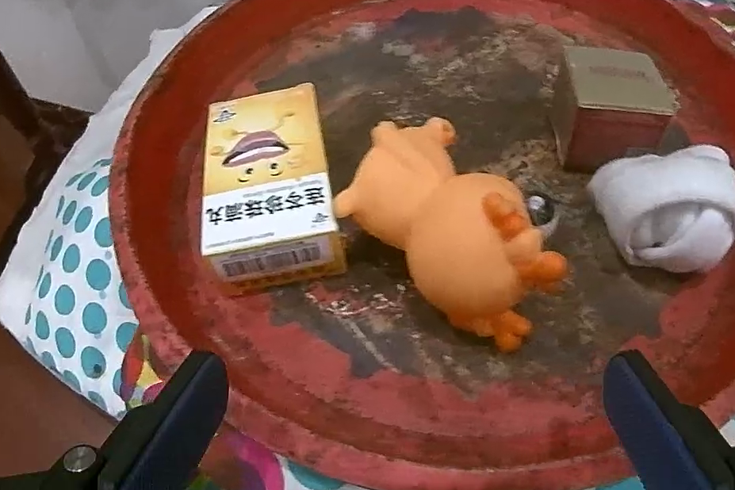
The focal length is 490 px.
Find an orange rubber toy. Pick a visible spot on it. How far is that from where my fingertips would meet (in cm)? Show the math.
Where the fingertips would meet: at (414, 346), depth ≈ 13.1 cm
Orange rubber toy: at (468, 240), depth ≈ 14.5 cm
Forward = object depth − fingertip depth = 14.5 − 13.1 = 1.4 cm
Right of the fingertips ≈ 1.6 cm
Down from the fingertips ≈ -2.8 cm
Distance = √(forward² + right² + down²) = √(1.4² + 1.6² + (-2.8)²) = 3.5 cm
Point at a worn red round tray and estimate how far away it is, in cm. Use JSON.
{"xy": [349, 376], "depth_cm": 16.8}
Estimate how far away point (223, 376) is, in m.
0.100
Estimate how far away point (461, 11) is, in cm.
30.7
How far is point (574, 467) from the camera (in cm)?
11.2
